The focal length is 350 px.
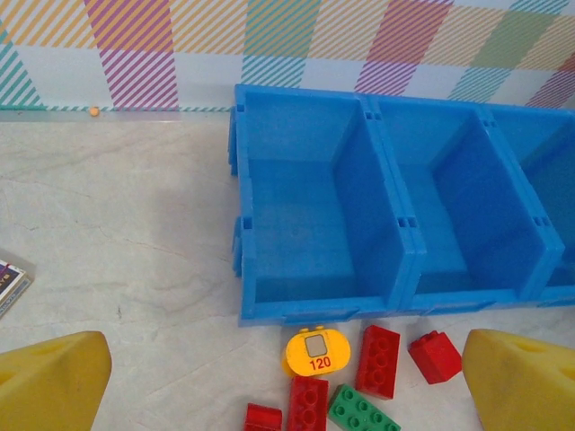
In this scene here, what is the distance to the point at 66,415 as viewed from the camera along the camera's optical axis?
7.6 cm

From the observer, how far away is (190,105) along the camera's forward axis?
20.28 inches

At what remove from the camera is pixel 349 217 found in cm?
43.3

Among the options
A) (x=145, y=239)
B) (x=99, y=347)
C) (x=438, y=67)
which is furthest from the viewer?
(x=438, y=67)

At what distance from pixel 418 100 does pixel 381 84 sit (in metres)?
0.138

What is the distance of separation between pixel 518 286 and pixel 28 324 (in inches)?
19.44

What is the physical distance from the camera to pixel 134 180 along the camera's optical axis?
42.7 centimetres

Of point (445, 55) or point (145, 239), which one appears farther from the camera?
point (445, 55)

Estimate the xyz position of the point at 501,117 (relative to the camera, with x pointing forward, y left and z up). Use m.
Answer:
(0.452, -0.284, 0.129)

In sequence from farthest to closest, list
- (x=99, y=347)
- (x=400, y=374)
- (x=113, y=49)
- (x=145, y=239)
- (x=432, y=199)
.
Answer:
(x=432, y=199), (x=113, y=49), (x=145, y=239), (x=400, y=374), (x=99, y=347)

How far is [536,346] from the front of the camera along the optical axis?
0.079m

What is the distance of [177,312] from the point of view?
1.177ft

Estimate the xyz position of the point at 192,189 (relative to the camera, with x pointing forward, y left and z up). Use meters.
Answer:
(0.436, 0.111, 0.034)

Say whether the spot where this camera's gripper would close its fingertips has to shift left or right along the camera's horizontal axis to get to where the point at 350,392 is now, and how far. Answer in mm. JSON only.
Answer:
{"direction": "right", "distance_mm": 63}

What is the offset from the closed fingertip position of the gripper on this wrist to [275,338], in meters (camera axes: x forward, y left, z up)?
(0.270, 0.008, -0.090)

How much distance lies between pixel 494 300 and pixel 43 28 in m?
0.573

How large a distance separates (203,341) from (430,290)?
269 millimetres

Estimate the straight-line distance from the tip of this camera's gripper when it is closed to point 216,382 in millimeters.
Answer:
276

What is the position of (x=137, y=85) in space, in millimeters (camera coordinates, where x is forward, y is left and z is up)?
(472, 195, 177)

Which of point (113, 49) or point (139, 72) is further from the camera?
point (139, 72)

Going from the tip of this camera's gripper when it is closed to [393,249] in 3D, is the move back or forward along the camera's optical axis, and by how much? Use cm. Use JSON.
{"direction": "forward", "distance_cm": 23.7}

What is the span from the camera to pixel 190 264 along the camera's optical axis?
386 millimetres

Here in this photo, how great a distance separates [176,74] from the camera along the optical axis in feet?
1.535

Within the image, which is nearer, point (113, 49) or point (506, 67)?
point (113, 49)

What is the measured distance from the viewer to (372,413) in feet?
1.065

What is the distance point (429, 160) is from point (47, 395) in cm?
52.7

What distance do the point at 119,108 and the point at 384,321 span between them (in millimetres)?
451
